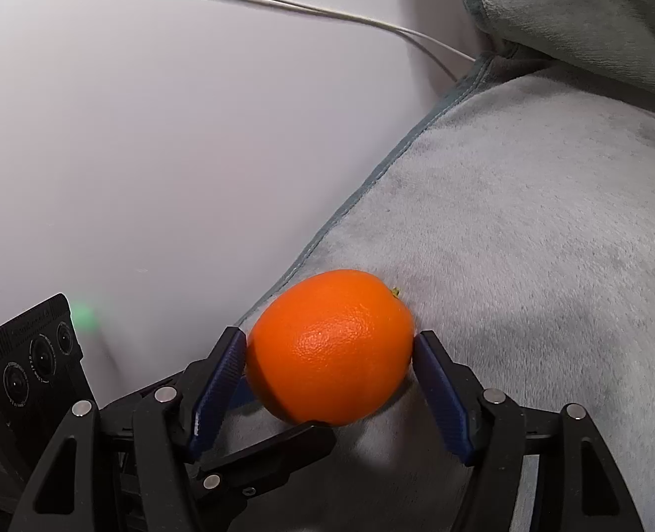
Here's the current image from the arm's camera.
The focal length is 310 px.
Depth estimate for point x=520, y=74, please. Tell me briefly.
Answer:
15.3 centimeters from the camera.
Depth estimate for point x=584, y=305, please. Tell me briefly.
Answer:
9.5 centimeters from the camera.
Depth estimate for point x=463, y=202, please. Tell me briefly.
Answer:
15.5 centimeters from the camera.
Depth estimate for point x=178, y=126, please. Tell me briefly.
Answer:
14.5 centimeters from the camera.
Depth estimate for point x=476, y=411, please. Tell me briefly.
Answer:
6.7 centimeters from the camera.
